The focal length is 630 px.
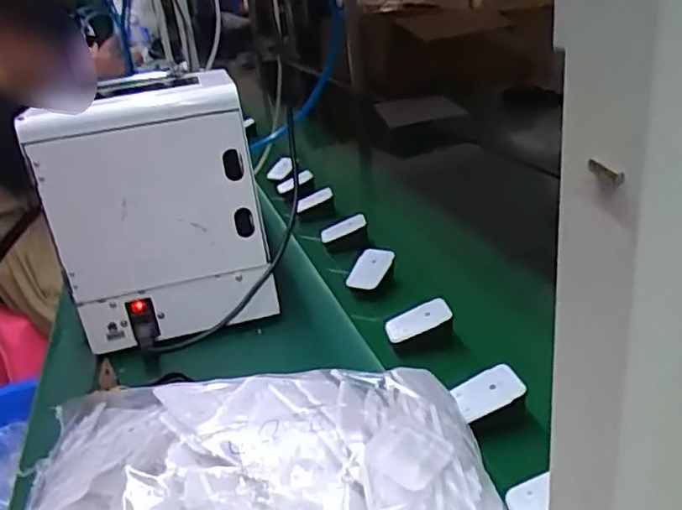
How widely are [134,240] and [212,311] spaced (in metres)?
0.117

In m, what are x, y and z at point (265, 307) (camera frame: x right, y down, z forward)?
(-0.086, 0.060, 0.719)

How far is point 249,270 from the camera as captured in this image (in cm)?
69.8

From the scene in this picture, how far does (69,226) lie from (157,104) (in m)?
0.165

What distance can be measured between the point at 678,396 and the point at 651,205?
7.7 centimetres

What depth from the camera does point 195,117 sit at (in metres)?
0.613

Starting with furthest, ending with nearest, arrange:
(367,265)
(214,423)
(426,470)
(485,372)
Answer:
(367,265)
(485,372)
(214,423)
(426,470)

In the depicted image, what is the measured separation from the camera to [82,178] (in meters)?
0.623

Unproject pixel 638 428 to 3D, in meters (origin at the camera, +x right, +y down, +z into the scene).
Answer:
(0.102, 0.060, 0.217)

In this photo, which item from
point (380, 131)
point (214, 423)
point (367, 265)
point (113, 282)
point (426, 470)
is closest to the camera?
point (426, 470)

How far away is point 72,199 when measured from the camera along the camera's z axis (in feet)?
2.092

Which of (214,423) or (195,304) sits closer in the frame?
(214,423)

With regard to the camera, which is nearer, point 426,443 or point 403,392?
point 426,443

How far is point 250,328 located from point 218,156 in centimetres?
20.4

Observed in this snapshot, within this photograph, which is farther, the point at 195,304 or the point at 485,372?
the point at 195,304

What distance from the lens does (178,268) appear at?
687 millimetres

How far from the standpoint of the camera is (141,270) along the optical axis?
2.233ft

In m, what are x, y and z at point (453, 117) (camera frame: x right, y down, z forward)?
(0.280, -0.341, 1.563)

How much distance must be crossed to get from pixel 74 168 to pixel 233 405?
32.6 cm

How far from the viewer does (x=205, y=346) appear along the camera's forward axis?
71.5cm

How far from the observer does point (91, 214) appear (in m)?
0.647

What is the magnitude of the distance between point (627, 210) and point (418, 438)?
254mm

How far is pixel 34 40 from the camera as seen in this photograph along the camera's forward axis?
134.3 cm
